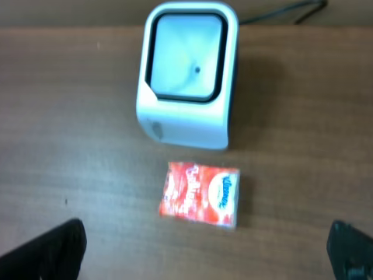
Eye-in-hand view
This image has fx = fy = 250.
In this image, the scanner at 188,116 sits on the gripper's left.
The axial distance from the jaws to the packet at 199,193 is 4.6 in.
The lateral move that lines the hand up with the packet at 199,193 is 0.3 in left.
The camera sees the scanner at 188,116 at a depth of 9.0 in.
